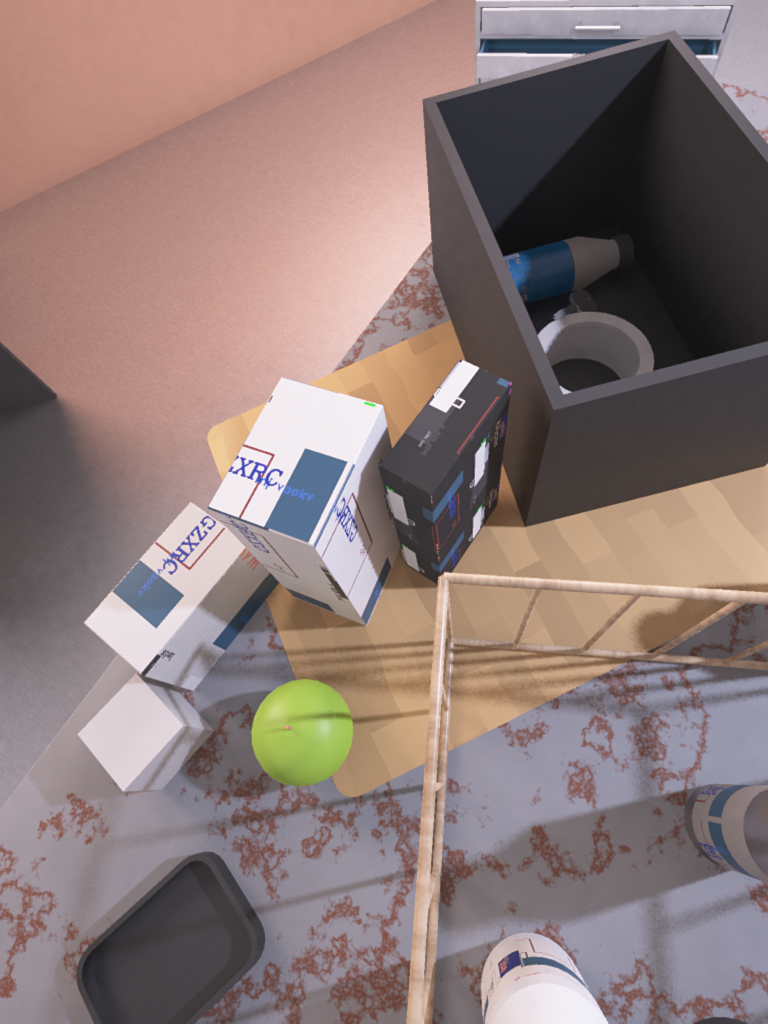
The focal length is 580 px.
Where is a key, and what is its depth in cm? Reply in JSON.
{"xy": [578, 304], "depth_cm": 50.3}
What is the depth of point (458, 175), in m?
0.410
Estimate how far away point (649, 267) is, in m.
0.552
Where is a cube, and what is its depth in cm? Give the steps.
Location: (145, 734)
Opposite edges: (109, 701), (179, 769)
Apparent size = sqrt((179 - 109)^2 + (769 - 701)^2) = 98 px
Real size: about 7.3 cm
Distance = focal length * real size / apparent size = 580 * 7.3 / 98 = 43.2 cm
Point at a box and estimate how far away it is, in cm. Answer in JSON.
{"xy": [448, 469], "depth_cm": 31.6}
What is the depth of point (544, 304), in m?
0.564
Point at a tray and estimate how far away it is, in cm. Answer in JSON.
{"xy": [173, 949], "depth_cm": 38.4}
